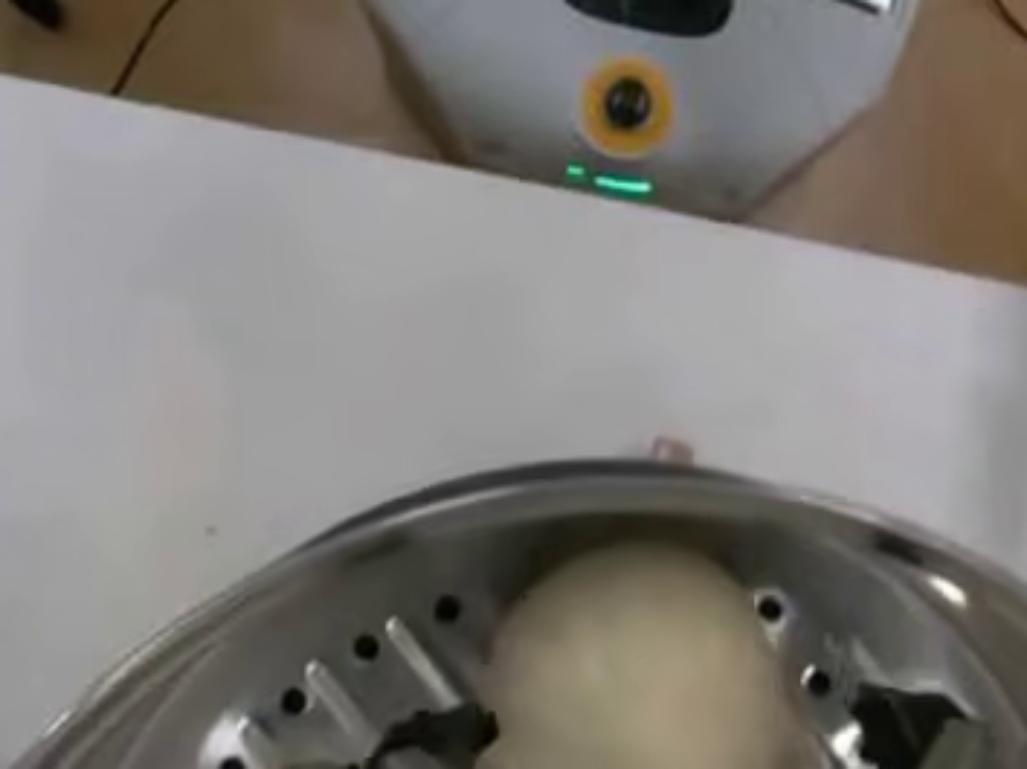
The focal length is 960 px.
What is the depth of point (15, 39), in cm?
104.7
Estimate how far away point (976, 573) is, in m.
0.187
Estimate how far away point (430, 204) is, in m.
0.384
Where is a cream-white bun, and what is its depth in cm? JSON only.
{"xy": [630, 674], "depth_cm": 20.8}
